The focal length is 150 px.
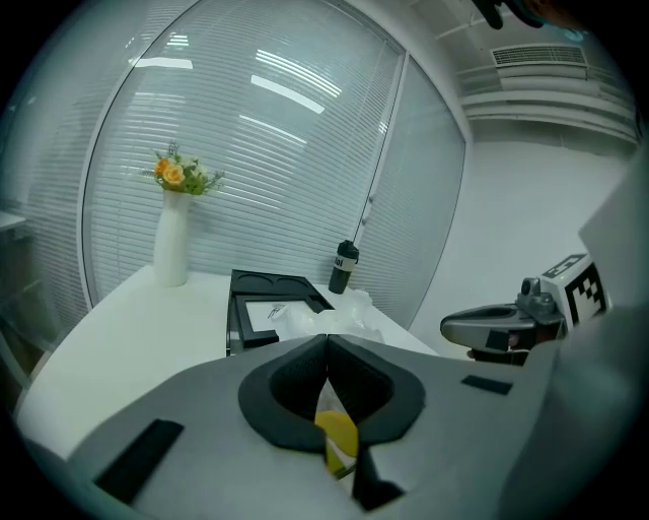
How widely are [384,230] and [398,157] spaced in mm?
391

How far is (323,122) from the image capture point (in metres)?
0.460

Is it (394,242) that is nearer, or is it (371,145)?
(371,145)

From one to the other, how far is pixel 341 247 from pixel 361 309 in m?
0.453

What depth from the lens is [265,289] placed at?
0.990ft

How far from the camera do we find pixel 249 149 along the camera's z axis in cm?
39.0

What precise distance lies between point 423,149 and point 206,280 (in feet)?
4.191

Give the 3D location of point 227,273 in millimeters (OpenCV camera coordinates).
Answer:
(-336, 49, 472)

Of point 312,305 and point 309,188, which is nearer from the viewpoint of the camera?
point 312,305

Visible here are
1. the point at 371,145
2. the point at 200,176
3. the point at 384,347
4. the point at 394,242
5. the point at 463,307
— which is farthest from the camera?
the point at 463,307

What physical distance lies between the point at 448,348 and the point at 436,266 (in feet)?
2.509

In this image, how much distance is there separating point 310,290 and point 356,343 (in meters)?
0.289

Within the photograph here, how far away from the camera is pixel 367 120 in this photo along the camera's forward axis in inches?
20.88

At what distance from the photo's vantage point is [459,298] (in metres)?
1.060

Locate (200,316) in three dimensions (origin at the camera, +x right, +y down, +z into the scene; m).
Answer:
(-0.256, 0.117, 0.251)

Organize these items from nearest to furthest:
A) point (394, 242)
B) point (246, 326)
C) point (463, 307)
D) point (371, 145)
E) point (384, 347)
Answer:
point (384, 347)
point (246, 326)
point (371, 145)
point (394, 242)
point (463, 307)

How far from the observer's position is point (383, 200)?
27.59 inches

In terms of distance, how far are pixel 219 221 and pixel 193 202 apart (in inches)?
4.05

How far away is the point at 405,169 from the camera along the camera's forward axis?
71.0 centimetres

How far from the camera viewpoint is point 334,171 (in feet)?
1.786

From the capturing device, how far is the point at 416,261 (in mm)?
1019

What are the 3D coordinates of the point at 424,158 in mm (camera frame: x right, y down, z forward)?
(625, -637, 766)

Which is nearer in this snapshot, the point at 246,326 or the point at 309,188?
the point at 246,326
